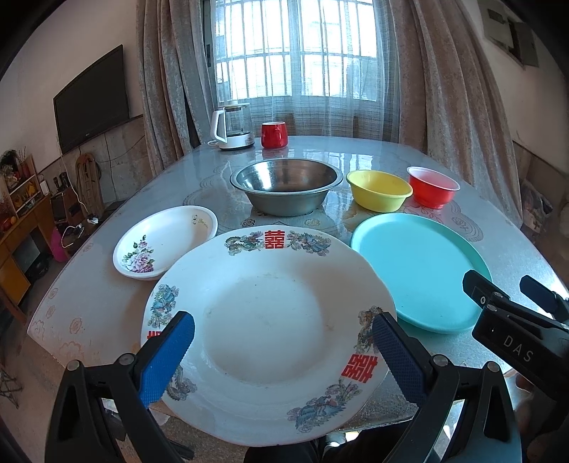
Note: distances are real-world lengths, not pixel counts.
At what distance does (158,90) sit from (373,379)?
1.444 metres

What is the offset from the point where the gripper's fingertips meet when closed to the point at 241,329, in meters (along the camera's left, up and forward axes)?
(0.035, -0.034, 0.043)

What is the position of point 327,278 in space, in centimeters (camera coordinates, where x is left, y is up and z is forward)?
(-4.1, -2.8, 20.0)

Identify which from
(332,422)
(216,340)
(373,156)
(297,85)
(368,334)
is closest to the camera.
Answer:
(332,422)

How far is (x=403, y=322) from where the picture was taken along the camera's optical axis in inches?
6.88

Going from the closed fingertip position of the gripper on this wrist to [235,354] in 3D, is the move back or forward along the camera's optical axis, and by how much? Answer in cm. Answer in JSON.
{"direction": "forward", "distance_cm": 2.4}

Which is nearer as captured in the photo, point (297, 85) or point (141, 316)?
point (141, 316)

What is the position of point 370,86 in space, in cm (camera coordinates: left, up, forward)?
(-48.8, 90.8, 89.6)

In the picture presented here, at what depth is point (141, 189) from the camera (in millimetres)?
494

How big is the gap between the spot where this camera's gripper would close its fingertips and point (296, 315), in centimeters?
5.8

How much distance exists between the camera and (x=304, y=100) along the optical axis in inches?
38.77

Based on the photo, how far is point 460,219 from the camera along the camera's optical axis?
317 mm

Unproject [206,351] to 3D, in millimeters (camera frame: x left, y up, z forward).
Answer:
(62, -82, 155)

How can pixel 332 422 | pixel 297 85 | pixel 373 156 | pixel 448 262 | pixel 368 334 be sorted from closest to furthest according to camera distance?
pixel 332 422, pixel 368 334, pixel 448 262, pixel 373 156, pixel 297 85

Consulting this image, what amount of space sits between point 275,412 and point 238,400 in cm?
2.8

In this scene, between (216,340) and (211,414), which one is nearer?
(211,414)

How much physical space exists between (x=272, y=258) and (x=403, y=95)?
3.745 ft

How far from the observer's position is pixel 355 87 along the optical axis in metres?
0.918

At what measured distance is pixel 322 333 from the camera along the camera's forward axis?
0.167 m

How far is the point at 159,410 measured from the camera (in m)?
0.115

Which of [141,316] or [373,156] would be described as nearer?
[141,316]

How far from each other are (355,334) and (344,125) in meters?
1.203

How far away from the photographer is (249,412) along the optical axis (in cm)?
11.0

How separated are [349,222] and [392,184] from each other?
14.2 cm

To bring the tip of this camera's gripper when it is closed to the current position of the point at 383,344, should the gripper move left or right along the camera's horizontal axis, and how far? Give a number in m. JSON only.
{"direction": "right", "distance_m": 0.050}

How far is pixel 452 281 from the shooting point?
0.663ft

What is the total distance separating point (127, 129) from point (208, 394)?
1704mm
